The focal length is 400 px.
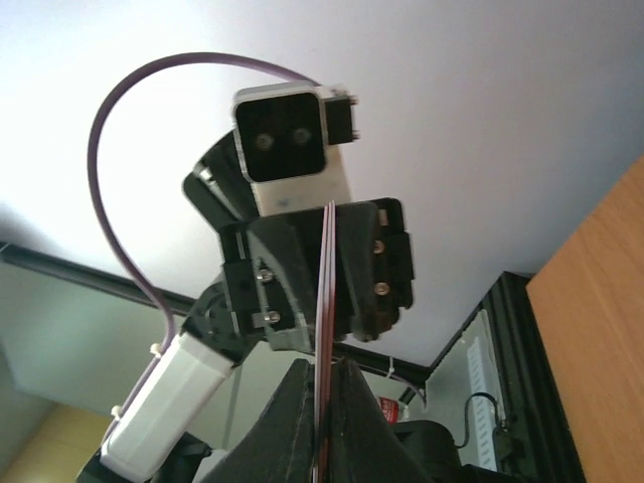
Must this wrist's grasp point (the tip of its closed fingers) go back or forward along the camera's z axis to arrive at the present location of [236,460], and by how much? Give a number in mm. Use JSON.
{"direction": "back", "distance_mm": 43}

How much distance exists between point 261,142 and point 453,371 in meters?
0.59

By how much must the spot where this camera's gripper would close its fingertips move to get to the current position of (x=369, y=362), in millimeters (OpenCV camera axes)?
(92, 205, 663)

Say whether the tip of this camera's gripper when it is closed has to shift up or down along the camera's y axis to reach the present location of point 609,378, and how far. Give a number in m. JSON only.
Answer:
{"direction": "down", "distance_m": 0.086}

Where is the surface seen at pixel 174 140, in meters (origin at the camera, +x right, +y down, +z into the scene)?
(-0.203, -0.137, 0.543)

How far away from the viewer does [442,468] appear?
356mm

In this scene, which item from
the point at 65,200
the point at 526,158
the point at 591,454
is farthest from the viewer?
the point at 65,200

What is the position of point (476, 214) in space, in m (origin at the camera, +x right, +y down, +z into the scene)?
(0.210, -0.034, 0.533)

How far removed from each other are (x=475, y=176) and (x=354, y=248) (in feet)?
1.29

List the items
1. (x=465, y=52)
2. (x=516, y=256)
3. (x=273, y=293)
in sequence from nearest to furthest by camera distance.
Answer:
(x=273, y=293) < (x=465, y=52) < (x=516, y=256)

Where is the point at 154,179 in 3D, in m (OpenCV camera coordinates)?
(-0.253, -0.091, 0.594)

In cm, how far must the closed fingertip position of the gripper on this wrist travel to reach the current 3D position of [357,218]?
9.6

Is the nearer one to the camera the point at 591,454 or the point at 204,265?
the point at 591,454

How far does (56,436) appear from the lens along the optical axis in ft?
9.29

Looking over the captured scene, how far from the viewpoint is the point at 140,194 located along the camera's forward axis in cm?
61.9

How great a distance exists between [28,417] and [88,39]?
10.167 ft

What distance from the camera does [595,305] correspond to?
14.67 inches

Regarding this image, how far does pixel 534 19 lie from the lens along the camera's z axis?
1.259 ft

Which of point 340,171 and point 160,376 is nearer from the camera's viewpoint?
point 340,171

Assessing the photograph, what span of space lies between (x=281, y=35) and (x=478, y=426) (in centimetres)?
54.3

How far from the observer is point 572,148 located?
1.480ft

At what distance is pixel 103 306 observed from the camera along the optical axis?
974 mm

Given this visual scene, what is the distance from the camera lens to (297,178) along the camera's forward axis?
0.20 m

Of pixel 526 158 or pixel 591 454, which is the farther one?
pixel 526 158

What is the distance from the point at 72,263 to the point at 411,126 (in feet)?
2.29

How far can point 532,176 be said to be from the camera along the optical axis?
0.48 m

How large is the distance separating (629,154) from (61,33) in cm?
69.3
